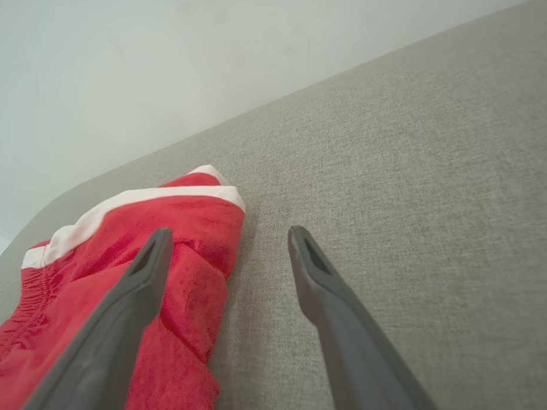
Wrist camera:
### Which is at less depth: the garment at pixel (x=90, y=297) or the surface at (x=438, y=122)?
garment at pixel (x=90, y=297)

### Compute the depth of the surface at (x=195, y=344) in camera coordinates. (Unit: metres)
0.114

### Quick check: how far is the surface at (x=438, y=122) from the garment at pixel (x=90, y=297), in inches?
8.5

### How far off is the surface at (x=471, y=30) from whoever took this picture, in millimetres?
253

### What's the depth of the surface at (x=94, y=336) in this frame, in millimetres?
62

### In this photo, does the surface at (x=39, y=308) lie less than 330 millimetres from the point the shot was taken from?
yes

